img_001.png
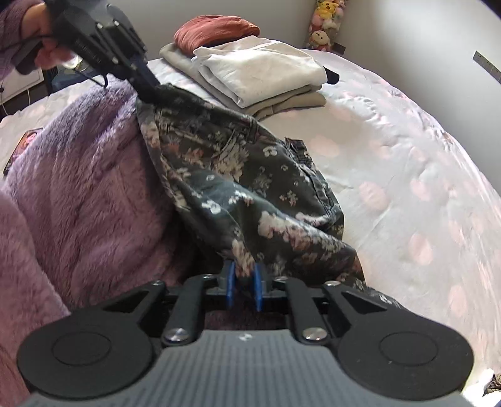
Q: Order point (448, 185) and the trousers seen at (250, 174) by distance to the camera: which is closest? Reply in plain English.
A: The nearer one is the trousers seen at (250, 174).
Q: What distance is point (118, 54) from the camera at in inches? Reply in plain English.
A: Somewhere near 6 inches.
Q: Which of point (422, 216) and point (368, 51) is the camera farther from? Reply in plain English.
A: I'd go with point (368, 51).
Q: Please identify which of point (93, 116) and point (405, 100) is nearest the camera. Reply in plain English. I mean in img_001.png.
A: I'd say point (93, 116).
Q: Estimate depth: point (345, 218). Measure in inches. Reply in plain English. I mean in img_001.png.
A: Close to 15 inches.
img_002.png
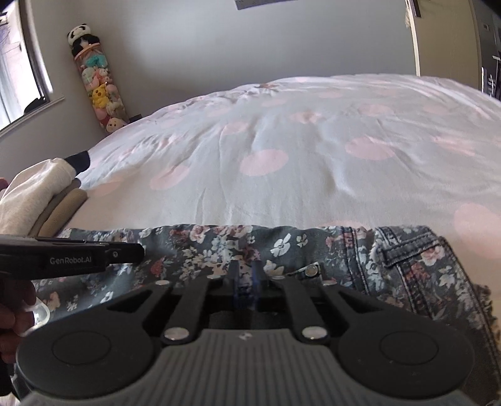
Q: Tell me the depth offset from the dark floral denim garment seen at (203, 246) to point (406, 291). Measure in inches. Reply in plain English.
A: -3 inches.
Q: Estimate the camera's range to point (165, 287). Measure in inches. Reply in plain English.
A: 3 inches, roughly.
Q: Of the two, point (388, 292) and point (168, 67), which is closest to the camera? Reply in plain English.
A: Looks like point (388, 292).
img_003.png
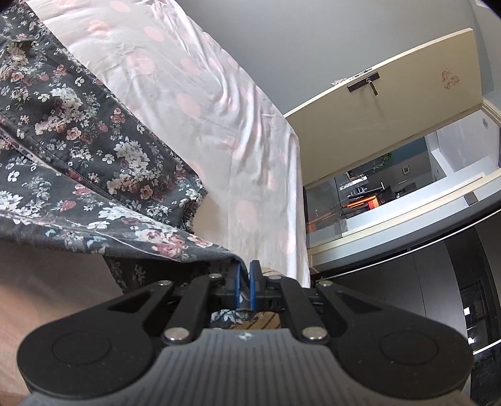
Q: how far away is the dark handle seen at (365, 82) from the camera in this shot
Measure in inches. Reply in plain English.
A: The camera is 49 inches from the dark handle seen at (365, 82).
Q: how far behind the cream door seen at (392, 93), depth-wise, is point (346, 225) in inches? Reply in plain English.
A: My estimate is 55 inches.
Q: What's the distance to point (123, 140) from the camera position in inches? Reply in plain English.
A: 12 inches.
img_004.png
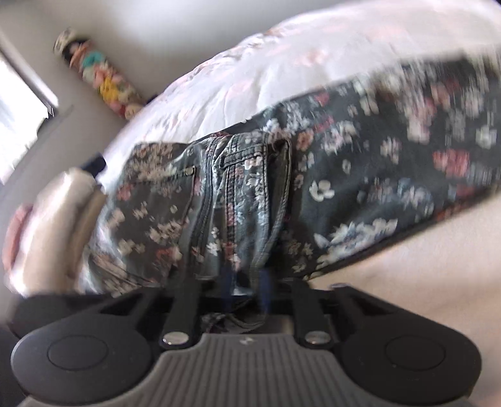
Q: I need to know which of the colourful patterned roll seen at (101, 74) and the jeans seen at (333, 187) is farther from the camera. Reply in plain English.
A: The colourful patterned roll is more distant.
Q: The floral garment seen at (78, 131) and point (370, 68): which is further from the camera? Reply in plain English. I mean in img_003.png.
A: That would be point (370, 68).
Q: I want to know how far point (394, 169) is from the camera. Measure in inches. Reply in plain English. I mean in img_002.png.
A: That's 9 inches.
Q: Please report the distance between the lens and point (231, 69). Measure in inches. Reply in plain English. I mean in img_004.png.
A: It's about 22 inches away.
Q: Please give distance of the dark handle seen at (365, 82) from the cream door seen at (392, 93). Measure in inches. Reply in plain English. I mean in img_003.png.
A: Roughly 9 inches.
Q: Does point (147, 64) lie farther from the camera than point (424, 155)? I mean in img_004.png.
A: yes
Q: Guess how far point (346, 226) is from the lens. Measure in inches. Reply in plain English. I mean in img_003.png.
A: 104 inches or so.
